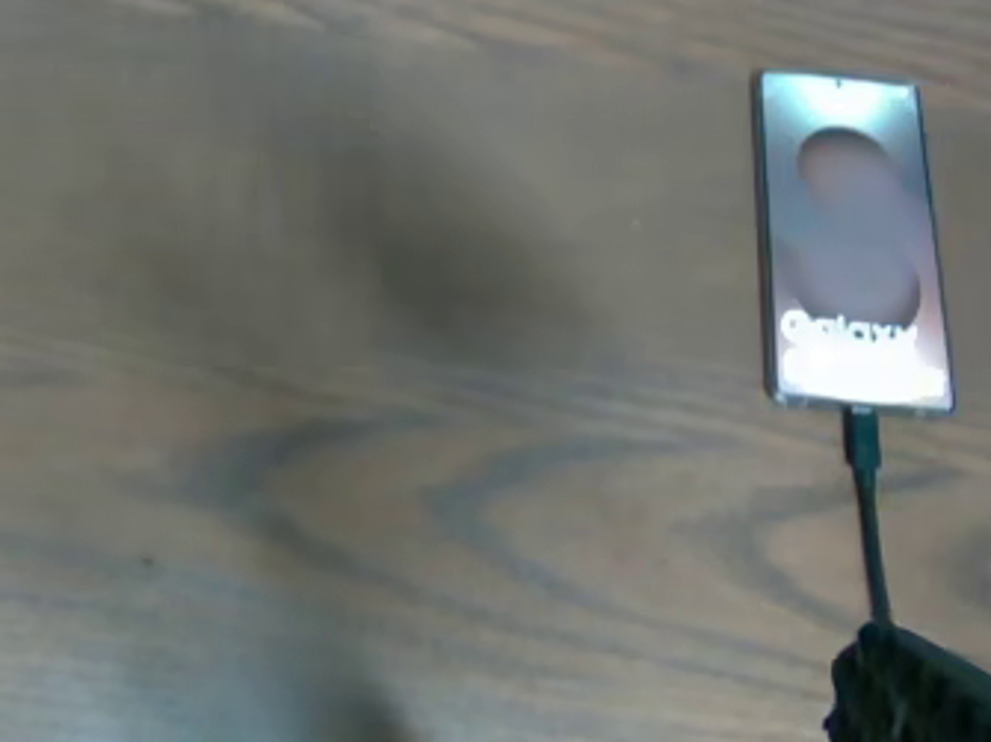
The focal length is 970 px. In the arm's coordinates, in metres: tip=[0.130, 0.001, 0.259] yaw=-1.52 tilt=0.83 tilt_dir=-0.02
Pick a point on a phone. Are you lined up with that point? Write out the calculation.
Phone: pixel (847, 226)
Going straight down, the gripper lands at: (326, 708)
Error right in the image ≈ 0.226 m
Error up in the image ≈ 0.202 m
Image right, in the arm's axes = (cos(yaw), sin(yaw)) = (cos(-1.52), sin(-1.52)) = (0.051, -0.999)
Image up, in the arm's axes = (-sin(yaw), cos(yaw)) = (0.999, 0.051)
Move = error right × image right + error up × image up = 0.226 × (0.051, -0.999) + 0.202 × (0.999, 0.051) = (0.213, -0.215) m
Target = tip + move = (0.130, 0.001) + (0.213, -0.215) = (0.343, -0.214) m
Distance to move = √(0.213² + (-0.215)²) = 0.303 m
Lined up (within 0.02 m)? 0.303 ≥ 0.02, so no
